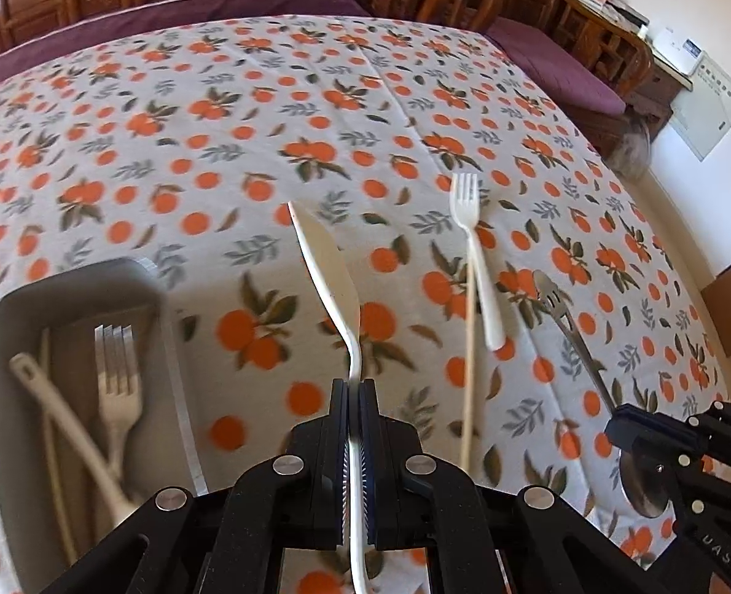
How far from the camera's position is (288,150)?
30.6 centimetres

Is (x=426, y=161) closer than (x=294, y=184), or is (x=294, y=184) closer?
(x=294, y=184)

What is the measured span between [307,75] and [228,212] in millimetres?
222

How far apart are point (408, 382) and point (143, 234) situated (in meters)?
0.214

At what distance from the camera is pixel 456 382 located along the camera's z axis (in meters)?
0.235

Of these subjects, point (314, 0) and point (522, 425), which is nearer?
point (522, 425)

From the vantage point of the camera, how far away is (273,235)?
0.856 ft

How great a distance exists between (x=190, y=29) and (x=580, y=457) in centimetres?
68.3

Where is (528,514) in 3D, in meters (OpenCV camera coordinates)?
(0.033, 0.044, 0.062)

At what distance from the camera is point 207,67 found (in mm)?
357

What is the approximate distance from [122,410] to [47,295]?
0.081 metres

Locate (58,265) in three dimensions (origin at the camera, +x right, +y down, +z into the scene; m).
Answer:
(-0.230, -0.024, 0.214)

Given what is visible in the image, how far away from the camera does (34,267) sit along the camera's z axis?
8.20 inches

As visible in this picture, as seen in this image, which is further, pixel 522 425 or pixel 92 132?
pixel 92 132

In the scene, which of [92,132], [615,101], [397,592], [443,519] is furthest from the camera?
[615,101]

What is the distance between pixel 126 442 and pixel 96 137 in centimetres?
29.2

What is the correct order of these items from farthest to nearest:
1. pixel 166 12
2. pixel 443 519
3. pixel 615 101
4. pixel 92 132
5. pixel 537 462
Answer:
1. pixel 615 101
2. pixel 166 12
3. pixel 92 132
4. pixel 537 462
5. pixel 443 519

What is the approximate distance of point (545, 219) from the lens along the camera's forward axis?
0.332m

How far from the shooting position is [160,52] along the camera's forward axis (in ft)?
1.205

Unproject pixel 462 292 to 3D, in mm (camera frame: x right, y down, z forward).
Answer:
(71, -4, 271)

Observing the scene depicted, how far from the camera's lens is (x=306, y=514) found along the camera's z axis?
69 millimetres

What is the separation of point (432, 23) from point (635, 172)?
1.348 m

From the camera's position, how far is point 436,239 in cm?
28.9
